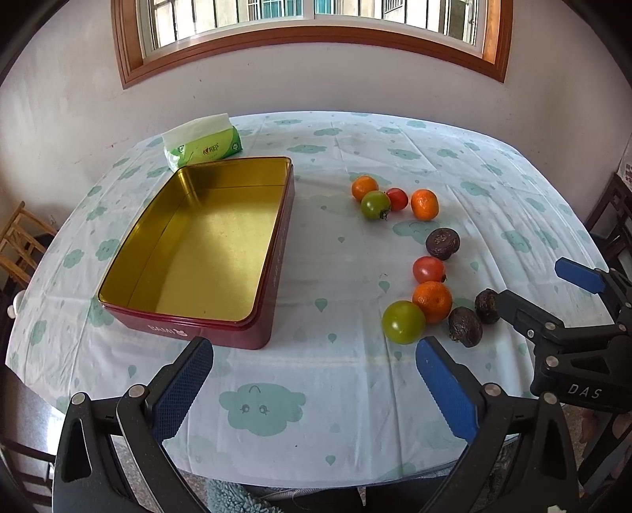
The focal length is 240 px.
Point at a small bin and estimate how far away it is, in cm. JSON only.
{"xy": [196, 266], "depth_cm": 24.9}
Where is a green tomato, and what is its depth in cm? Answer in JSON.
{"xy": [402, 319], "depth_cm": 17.6}
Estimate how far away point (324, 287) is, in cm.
23.2
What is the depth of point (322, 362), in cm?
18.7
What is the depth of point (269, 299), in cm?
19.4
